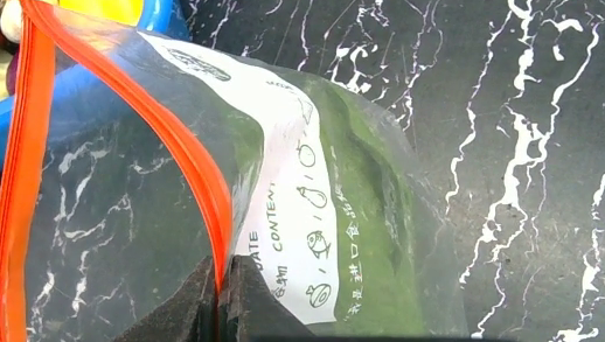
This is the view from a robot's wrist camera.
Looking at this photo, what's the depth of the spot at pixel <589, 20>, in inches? From where the picture was taken, the spot at pixel <589, 20> is about 14.4 inches away.
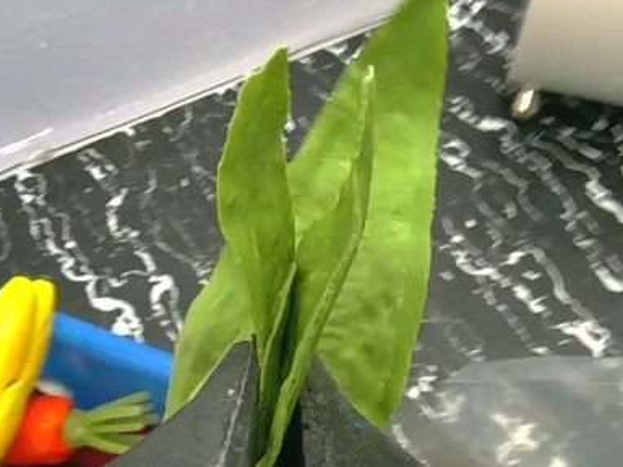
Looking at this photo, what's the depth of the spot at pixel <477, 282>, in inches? From where the picture was taken, the spot at pixel <477, 282> is about 22.5 inches away.
